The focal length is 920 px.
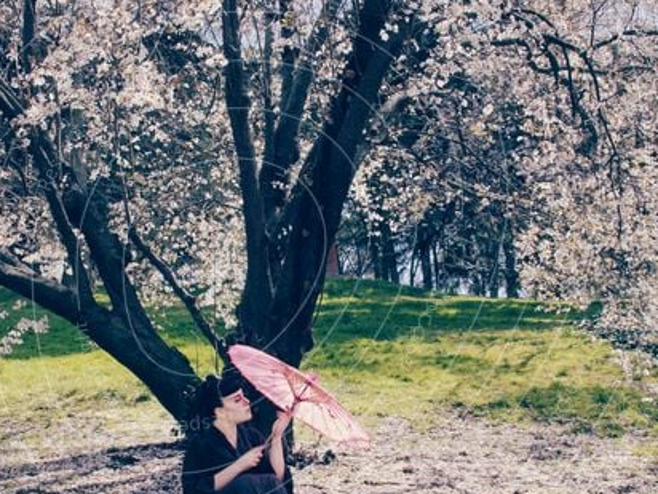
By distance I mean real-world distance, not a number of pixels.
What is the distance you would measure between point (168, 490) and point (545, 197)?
4.78m

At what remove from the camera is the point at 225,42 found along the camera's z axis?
865cm

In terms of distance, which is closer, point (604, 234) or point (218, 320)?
point (604, 234)

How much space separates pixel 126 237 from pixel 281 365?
4.21 metres

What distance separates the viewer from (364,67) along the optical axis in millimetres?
7496

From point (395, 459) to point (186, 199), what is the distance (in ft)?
12.1

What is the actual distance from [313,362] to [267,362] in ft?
28.1

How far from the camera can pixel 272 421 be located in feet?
25.3

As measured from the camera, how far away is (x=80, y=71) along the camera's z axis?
331 inches

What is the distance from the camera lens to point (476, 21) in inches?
315

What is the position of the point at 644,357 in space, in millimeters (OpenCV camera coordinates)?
(3628, 1294, 11131)

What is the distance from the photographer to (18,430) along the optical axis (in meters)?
11.0

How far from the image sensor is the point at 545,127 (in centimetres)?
922

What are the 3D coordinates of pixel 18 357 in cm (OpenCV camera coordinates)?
(-489, 173, 1404)

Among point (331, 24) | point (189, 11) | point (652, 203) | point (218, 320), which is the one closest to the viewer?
point (189, 11)

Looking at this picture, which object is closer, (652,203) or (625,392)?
(652,203)

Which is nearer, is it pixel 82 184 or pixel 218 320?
pixel 82 184

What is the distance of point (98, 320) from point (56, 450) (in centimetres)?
262

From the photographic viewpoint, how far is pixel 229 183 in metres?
10.4

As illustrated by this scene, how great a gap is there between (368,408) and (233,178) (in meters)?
3.68

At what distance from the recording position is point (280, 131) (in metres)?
9.15

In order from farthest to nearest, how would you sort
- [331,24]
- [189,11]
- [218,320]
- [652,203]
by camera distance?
[218,320], [652,203], [331,24], [189,11]

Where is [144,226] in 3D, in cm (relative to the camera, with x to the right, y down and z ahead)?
(-212, -24, 1046)
